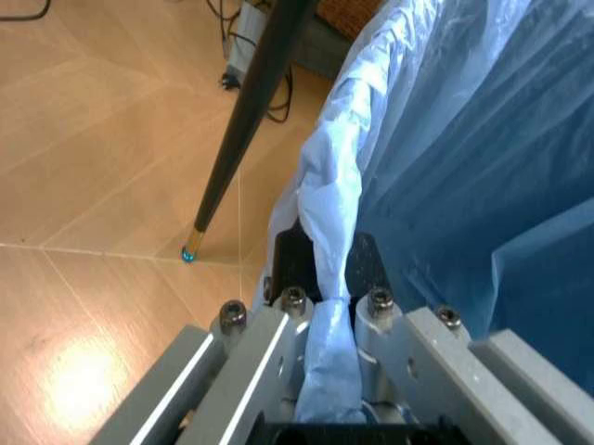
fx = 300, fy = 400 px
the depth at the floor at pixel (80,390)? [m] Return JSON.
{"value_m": 0.530}
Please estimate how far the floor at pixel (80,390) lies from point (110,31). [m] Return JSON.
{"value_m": 0.678}
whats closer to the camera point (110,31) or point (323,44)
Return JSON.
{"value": "point (110,31)"}
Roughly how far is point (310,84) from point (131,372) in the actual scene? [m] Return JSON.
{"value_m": 0.871}
